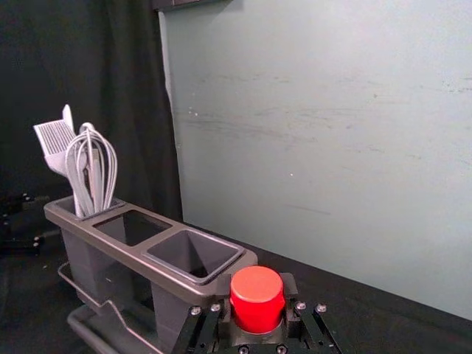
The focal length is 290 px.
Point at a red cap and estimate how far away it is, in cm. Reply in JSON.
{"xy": [258, 302], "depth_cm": 12.7}
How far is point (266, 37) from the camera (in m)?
0.705
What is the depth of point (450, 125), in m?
0.558
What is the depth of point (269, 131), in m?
0.777
